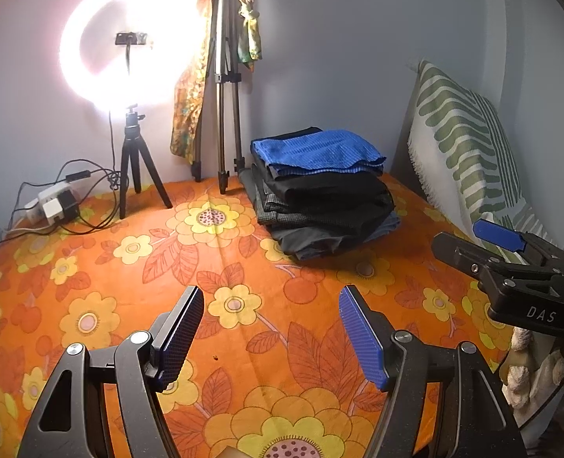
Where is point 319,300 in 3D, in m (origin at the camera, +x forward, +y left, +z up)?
(0.309, -0.050, -0.094)

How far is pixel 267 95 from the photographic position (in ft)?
1.66

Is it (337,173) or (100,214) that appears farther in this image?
(100,214)

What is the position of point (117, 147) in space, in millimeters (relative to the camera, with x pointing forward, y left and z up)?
(430, 369, 184)

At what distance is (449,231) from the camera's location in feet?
1.61

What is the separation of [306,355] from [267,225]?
211mm

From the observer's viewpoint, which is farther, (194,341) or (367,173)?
(367,173)

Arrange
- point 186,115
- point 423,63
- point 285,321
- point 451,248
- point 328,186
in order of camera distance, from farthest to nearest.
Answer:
point 423,63, point 186,115, point 328,186, point 285,321, point 451,248

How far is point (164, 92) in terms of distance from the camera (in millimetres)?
402

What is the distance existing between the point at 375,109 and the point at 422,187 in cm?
26.8

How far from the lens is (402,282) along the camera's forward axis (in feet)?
1.13

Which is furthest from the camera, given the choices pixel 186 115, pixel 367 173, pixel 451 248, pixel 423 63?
pixel 423 63

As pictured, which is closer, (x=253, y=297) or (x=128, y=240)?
(x=253, y=297)

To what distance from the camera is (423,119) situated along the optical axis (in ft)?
1.91

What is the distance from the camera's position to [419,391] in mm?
48

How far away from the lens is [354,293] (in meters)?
0.10

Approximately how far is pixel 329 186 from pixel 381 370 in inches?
11.65

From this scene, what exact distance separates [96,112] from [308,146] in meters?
0.46

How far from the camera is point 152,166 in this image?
1.326 ft

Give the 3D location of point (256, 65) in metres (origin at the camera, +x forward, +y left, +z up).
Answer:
(0.454, 0.053, 0.368)

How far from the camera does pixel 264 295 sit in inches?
12.10

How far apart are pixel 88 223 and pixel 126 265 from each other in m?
0.18

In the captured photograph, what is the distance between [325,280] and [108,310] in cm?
30.7
